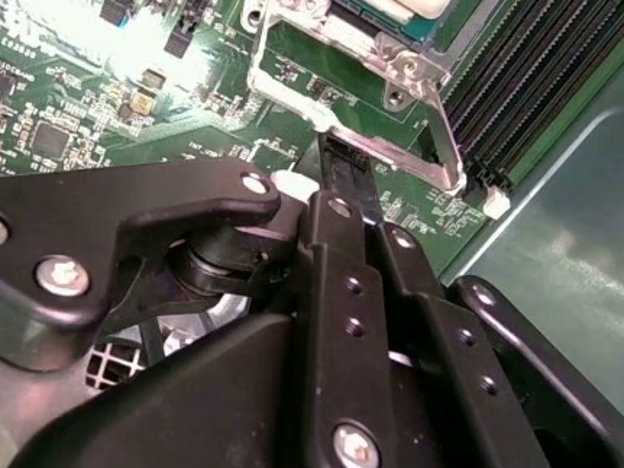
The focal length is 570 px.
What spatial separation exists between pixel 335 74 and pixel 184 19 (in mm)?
53

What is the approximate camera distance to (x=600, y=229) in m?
0.186

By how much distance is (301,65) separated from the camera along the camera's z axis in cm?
19.3

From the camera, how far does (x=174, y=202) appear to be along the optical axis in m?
0.096

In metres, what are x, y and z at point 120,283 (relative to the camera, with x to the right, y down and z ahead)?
(-0.033, 0.008, 0.097)

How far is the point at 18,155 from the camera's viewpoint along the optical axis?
0.203 m

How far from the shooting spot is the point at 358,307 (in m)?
0.091

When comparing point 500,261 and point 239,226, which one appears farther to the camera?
point 500,261

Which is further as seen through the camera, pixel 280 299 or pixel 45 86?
pixel 45 86

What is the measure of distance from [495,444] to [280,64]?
14.8 centimetres

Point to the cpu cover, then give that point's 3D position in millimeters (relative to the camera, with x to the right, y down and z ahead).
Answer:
(326, 34), at (5, -64, 182)

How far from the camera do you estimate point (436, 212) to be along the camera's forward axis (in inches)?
9.06

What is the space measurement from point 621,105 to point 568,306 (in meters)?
0.073

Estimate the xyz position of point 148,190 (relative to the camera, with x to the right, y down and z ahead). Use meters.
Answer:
(-0.027, -0.007, 0.095)

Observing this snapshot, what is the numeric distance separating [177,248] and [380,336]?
0.148 ft

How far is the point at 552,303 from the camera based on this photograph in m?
0.191

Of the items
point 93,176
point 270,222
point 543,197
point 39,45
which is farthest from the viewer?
point 543,197

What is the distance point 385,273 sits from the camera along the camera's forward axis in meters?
0.117
